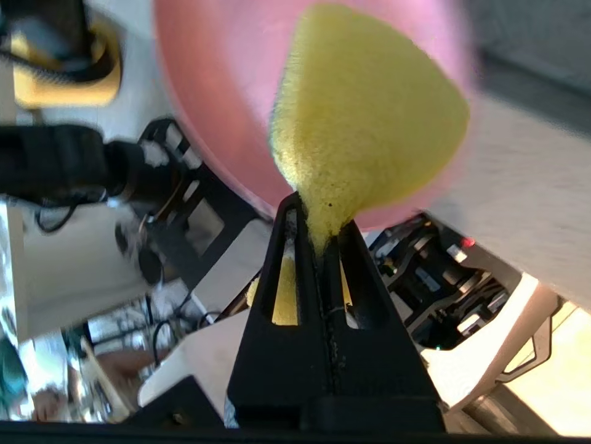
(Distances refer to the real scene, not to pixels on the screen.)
Query: distance from point (451,326) to point (117,348)?
Result: 5.4 feet.
Query: Say the depth of point (58,327).
Result: 4.7 feet.
Query: whether point (117,348) is farther from the viewer than point (451,326)
(yes/no)
Result: Yes.
Query: How far is point (357,32) from me, looking through this camera?
Result: 0.3 feet.
Query: Which is farther from the spot the photo was taken from, point (109,119) or point (90,274)?
Result: Point (109,119).
Query: please estimate depth for point (109,119)
Result: 6.9 feet.
